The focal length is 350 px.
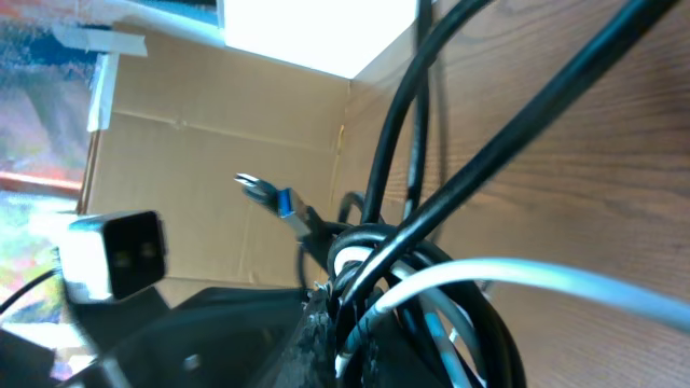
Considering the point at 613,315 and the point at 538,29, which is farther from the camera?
the point at 538,29

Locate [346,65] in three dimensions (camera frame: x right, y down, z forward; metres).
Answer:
(0.013, -0.334, 0.920)

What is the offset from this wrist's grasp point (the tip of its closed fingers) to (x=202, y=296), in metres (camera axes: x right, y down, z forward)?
(-0.077, 0.023, 0.097)

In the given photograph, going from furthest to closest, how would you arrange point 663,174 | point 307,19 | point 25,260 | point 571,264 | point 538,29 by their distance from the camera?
point 25,260 → point 307,19 → point 538,29 → point 571,264 → point 663,174

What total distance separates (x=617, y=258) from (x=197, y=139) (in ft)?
2.862

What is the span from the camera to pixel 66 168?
2.653 feet

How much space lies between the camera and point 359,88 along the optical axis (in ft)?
2.994

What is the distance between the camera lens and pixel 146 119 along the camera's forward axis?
0.857m

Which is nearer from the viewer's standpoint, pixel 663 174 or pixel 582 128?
pixel 663 174

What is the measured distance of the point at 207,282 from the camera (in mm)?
896

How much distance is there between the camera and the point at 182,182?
879mm

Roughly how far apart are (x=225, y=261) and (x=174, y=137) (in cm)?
34.1

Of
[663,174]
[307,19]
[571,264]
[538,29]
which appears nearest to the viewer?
[663,174]

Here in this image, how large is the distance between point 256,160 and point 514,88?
69.1 cm

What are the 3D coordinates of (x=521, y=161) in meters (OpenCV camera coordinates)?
(0.184, -0.032, 0.356)

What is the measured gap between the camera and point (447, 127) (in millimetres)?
496

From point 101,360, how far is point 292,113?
0.857m

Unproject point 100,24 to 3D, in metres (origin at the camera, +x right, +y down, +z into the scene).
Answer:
(-0.581, -0.404, 0.834)

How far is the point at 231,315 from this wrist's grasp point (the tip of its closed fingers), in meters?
0.092

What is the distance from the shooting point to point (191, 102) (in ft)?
2.909

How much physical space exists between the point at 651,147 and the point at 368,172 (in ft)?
1.760

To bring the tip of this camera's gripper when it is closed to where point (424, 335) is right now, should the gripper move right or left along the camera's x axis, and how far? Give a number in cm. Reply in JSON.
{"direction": "right", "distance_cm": 1.9}

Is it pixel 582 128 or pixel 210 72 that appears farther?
pixel 210 72

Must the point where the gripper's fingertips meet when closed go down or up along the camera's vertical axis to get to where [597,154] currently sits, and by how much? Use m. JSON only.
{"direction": "up", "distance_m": 0.065}

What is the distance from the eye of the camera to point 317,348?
6.7cm

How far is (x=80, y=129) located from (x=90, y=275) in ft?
2.755

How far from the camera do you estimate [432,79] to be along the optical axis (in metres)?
0.559
